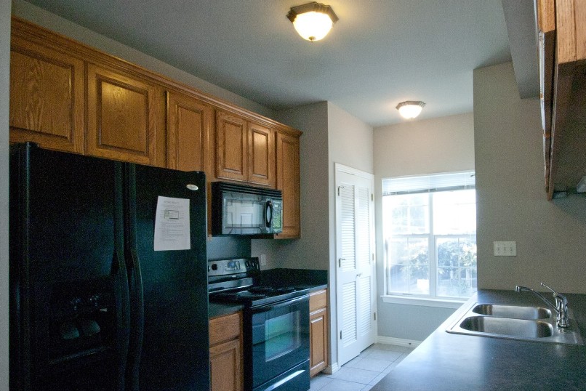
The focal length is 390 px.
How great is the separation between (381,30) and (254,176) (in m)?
1.48

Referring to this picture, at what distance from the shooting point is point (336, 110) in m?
3.94

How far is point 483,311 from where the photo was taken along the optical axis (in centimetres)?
203

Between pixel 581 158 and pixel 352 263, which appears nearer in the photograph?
pixel 581 158

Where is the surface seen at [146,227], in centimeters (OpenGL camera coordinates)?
(-71, -16, -200)

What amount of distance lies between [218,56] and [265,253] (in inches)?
70.3

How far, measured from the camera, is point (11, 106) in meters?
1.89

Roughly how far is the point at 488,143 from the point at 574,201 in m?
0.69

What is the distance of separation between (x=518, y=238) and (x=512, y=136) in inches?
28.4

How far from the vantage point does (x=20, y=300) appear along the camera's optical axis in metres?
1.60

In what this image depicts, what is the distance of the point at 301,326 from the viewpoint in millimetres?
3137

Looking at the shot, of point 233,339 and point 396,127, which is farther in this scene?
point 396,127

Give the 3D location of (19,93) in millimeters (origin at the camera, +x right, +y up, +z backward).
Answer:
(-1209, 448, -1927)

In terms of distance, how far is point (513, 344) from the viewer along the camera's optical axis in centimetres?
138

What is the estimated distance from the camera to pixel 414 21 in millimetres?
2314

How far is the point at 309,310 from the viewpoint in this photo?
326 cm

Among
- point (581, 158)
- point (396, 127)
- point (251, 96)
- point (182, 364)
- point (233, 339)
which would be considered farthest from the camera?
point (396, 127)

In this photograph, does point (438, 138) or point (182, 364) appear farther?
point (438, 138)

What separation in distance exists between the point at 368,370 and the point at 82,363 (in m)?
2.67

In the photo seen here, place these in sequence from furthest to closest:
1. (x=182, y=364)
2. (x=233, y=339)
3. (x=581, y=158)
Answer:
(x=233, y=339) > (x=182, y=364) > (x=581, y=158)

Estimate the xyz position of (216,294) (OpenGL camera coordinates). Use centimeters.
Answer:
(-57, -75, -299)

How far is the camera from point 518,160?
2.62 metres

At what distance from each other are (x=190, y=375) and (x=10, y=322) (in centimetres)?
90
